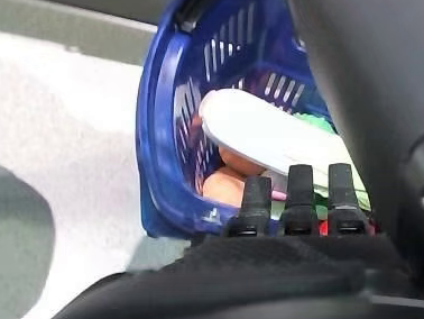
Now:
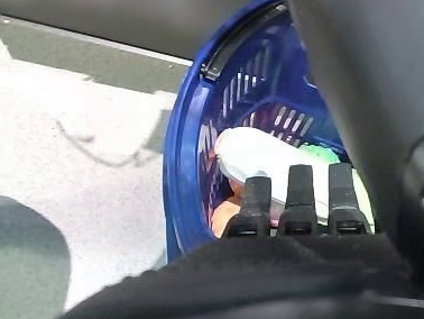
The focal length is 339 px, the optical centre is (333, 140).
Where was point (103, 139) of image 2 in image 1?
[89, 112]
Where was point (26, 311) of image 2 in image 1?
[15, 284]
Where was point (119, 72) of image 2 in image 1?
[104, 43]
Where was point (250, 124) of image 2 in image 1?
[238, 87]
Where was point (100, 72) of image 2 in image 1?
[84, 43]
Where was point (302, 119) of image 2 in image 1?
[293, 87]
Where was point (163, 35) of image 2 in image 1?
[147, 2]
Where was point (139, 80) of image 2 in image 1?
[125, 51]
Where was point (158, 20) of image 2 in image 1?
out of view
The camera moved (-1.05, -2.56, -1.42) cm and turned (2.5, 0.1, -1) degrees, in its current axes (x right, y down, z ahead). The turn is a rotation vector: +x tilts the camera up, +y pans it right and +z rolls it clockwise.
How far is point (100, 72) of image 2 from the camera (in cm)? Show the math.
Same point in image 1: (84, 43)
Lens distortion: small
Without the rotation = (84, 43) rotated by (-2.5, -0.1, 1) degrees = (88, 54)
Parallax in y = 54 - 72 = -18 px
Pixels from centre = 54 - 140 = -86 px
Depth = (focal length * move down - pixels from centre * move ahead) / parallax = (339 * (-2.56) - (-86) * (-1.42)) / (-18) = (-867.84 - 122.12) / (-18) = -989.96 / (-18) = 55.0 cm
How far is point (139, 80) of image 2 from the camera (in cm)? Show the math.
Same point in image 1: (125, 51)
Lens distortion: small
Without the rotation = (125, 51) rotated by (-2.5, -0.1, 1) degrees = (128, 63)
Parallax in y = 63 - 80 = -17 px
Pixels from centre = 63 - 140 = -77 px
Depth = (focal length * move down - pixels from centre * move ahead) / parallax = (339 * (-2.56) - (-77) * (-1.42)) / (-17) = (-867.84 - 109.34) / (-17) = -977.18 / (-17) = 57.5 cm
